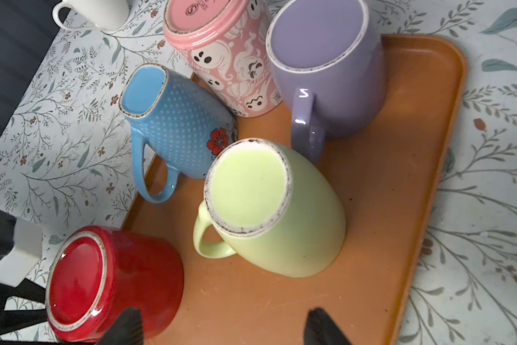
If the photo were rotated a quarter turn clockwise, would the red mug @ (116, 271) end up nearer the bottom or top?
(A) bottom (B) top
B
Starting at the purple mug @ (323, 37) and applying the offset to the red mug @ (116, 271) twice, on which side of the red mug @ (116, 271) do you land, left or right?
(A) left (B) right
A
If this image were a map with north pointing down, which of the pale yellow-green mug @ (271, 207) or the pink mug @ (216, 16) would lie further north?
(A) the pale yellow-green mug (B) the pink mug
A
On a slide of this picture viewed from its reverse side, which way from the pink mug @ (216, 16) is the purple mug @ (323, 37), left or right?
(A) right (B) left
B
